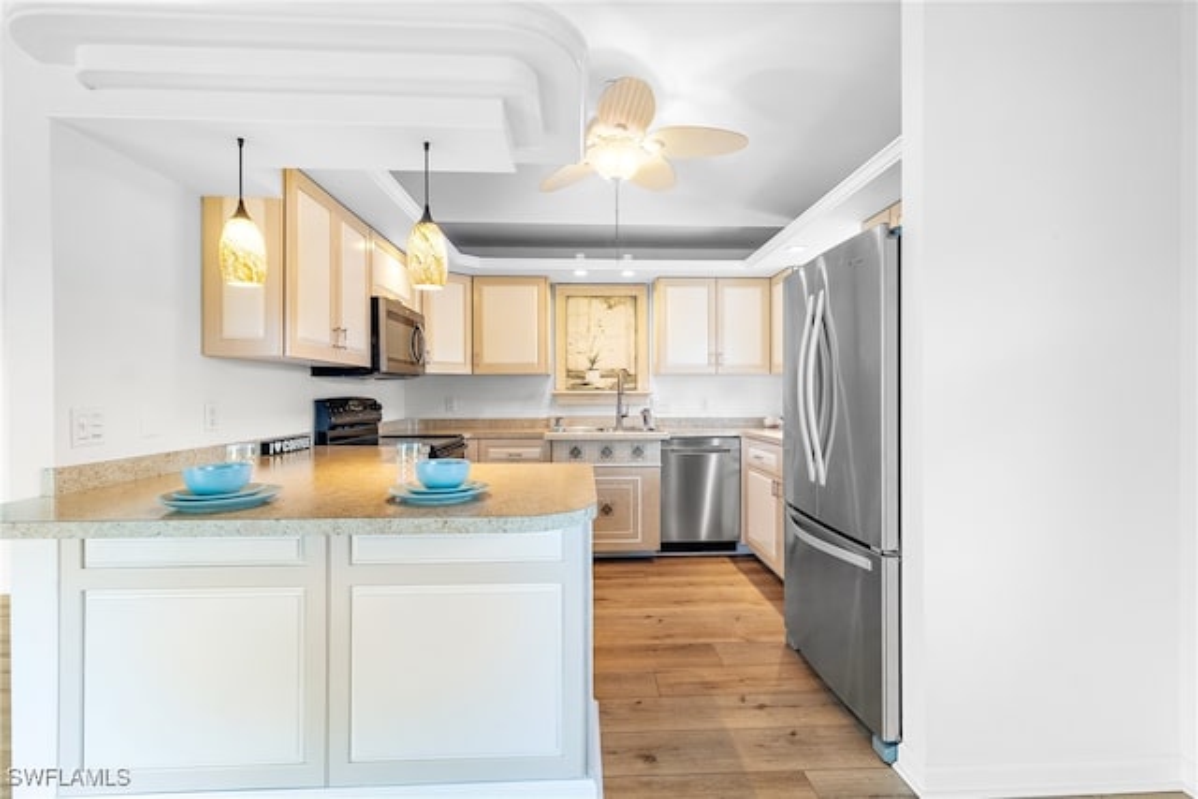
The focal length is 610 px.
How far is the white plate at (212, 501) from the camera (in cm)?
143.8
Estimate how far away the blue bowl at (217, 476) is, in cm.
148.8
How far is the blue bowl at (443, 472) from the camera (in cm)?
155.5
